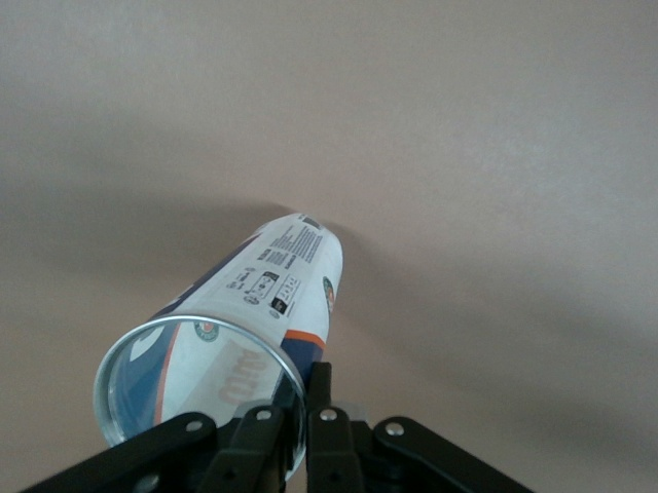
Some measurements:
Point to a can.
241,328
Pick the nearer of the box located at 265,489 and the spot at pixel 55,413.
not in frame
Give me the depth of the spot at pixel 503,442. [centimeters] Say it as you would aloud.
forty-two centimetres
